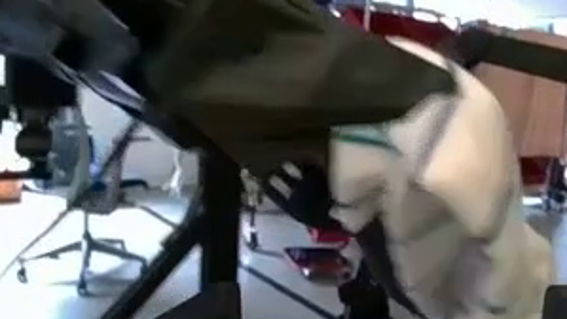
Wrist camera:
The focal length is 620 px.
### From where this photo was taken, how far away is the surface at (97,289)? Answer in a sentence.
That's 125.9 inches.

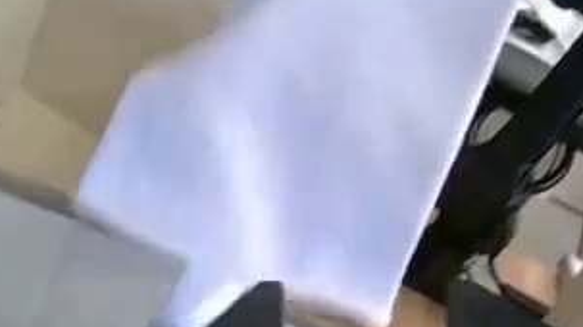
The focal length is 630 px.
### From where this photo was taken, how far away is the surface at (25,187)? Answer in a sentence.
That's 10.6 inches.

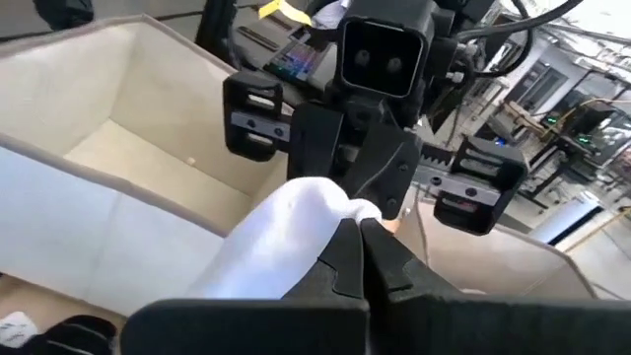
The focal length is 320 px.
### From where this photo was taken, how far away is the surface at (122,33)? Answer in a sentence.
That's 16.3 inches.

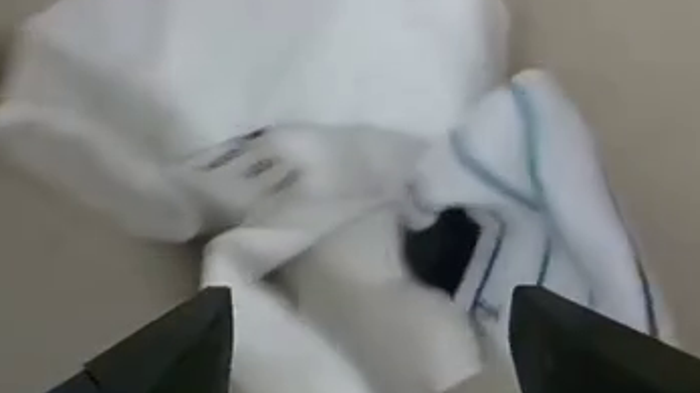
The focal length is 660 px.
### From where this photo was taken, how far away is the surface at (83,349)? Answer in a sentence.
That's 6.6 inches.

